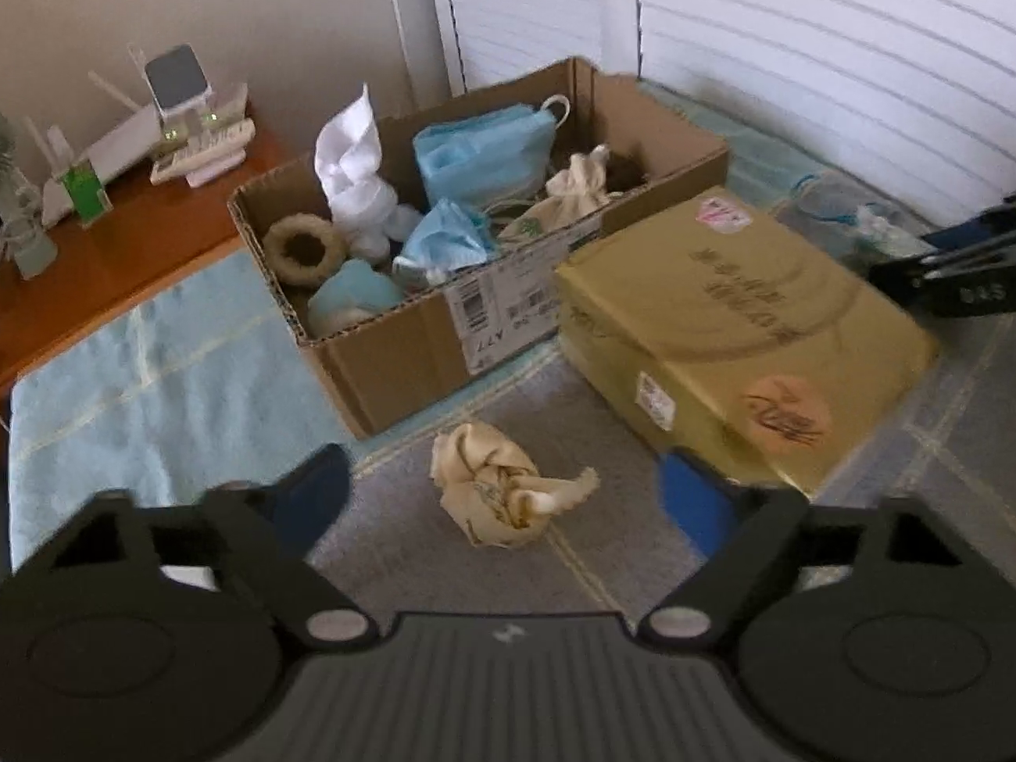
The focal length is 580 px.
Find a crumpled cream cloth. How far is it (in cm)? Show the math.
Pixel: (496, 482)
Endpoints: (481, 545), (522, 449)
Size in pixels = sqrt((522 - 481)^2 + (545 - 449)^2) = 104 px
Physical size ≈ 3.9 cm
Distance from the camera = focal length * physical size / size in pixels = 580 * 3.9 / 104 = 21.8 cm
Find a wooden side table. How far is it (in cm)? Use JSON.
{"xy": [117, 259], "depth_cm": 49.7}
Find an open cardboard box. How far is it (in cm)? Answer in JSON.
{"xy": [398, 338], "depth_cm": 22.0}
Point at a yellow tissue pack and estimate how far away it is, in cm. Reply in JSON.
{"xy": [742, 322], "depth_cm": 19.3}
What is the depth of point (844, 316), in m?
0.188
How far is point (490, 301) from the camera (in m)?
0.236
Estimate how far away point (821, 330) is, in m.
0.185
